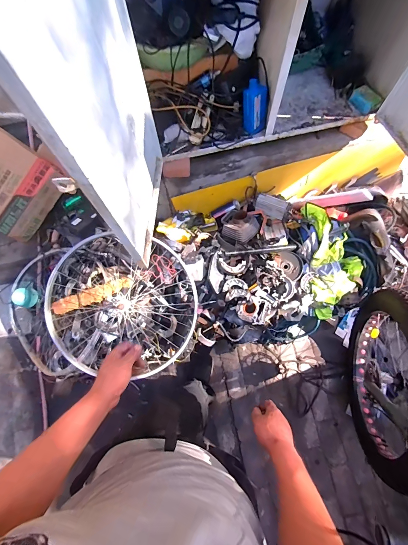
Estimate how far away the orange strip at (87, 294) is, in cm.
111.0
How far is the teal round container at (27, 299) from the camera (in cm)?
125.7
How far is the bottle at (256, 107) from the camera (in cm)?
103.8
